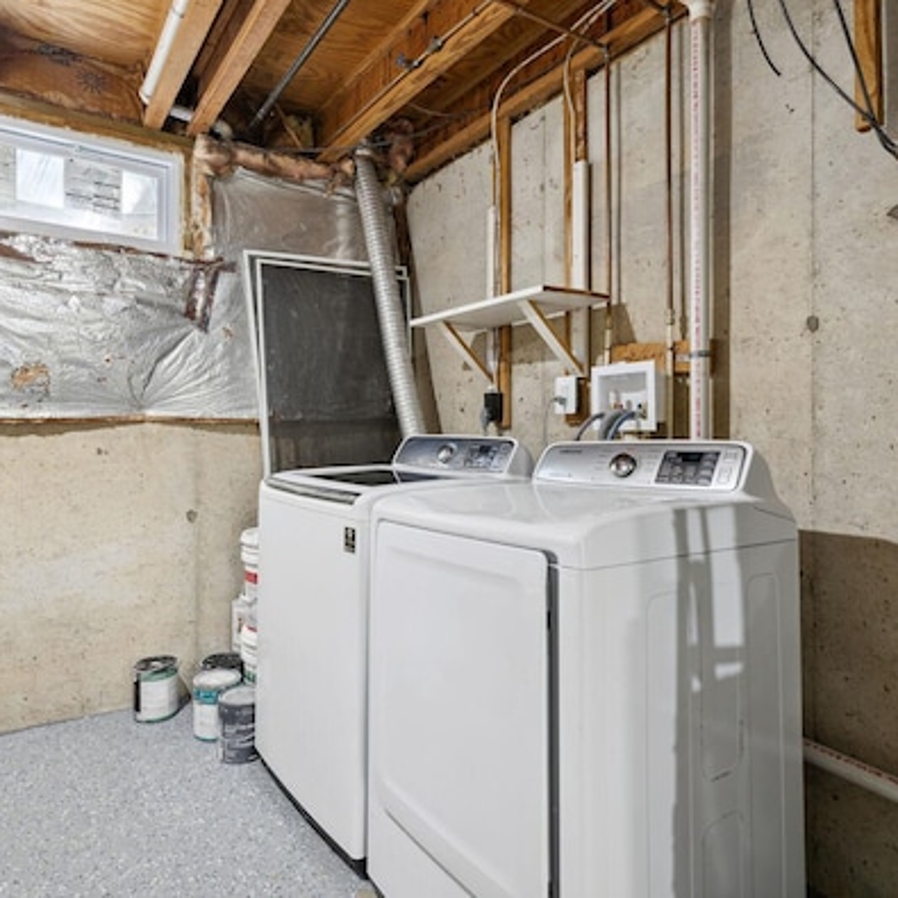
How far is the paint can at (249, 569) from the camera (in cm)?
247.9
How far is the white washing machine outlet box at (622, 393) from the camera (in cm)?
185.6
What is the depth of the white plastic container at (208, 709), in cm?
226.6
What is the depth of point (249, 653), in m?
2.361
